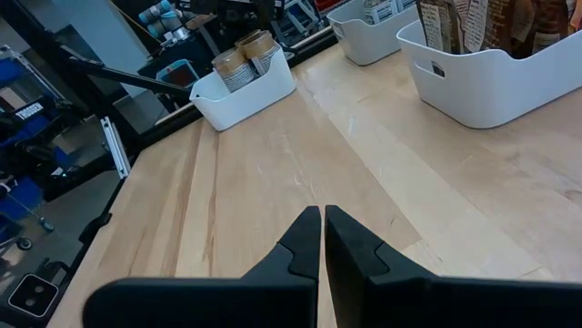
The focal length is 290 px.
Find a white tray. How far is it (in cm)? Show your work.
Position in the image: (225, 107)
Opposite edges: (200, 111), (286, 63)
Size in pixels = √((286 - 200)² + (111 - 63)²) = 98 px
Actual size ≈ 18.3 cm
Distance = focal length × actual size / size in pixels = 290 × 18.3 / 98 = 54.2 cm
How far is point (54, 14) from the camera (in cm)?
456.9
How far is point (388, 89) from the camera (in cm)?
41.1
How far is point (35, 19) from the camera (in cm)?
56.4
